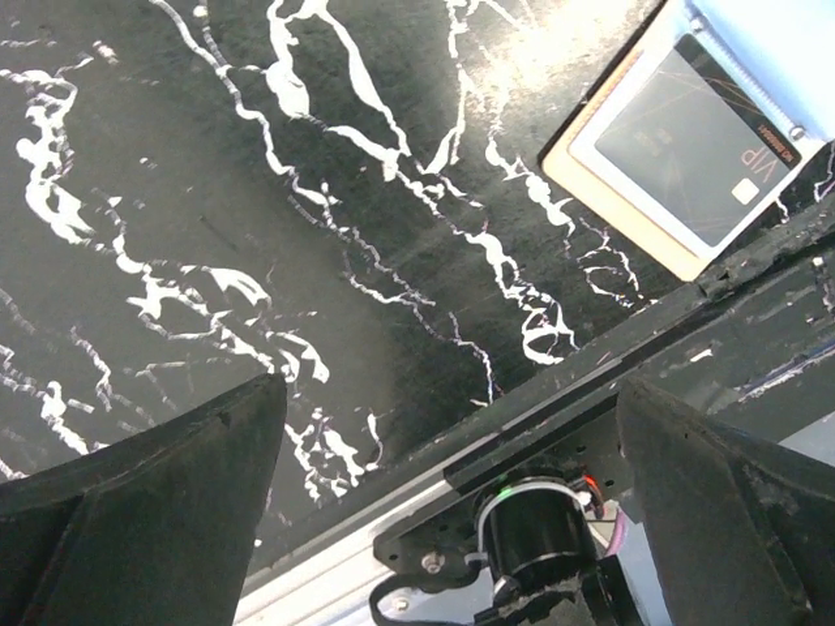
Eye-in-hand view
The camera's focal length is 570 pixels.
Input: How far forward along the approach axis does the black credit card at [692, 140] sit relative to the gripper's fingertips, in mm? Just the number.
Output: 126
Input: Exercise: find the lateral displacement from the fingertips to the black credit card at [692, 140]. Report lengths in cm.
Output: 10.1 right
